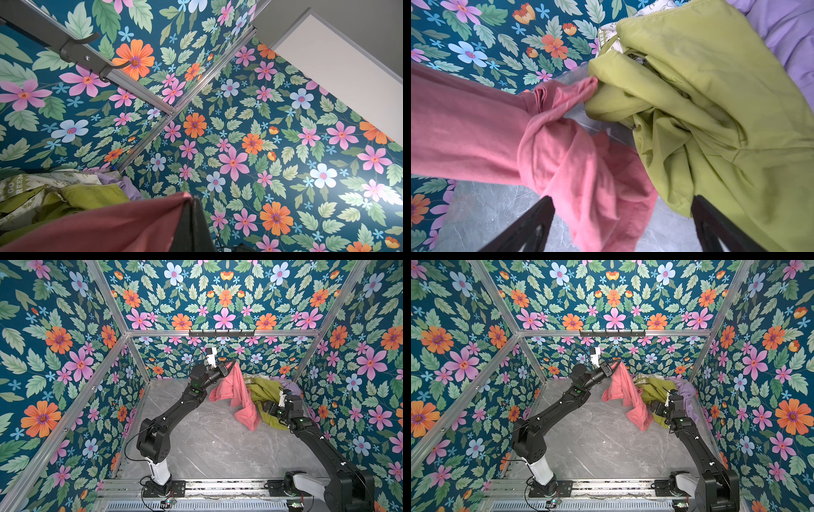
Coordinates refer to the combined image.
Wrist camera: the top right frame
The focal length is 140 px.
The approach depth from the fingertips to the olive-green cloth at [694, 87] is about 12 cm.
The lateral correction needed for the olive-green cloth at [694, 87] is to the right.
The vertical component of the olive-green cloth at [694, 87]'s offset from the gripper axis, in the wrist image, is 4 cm up.
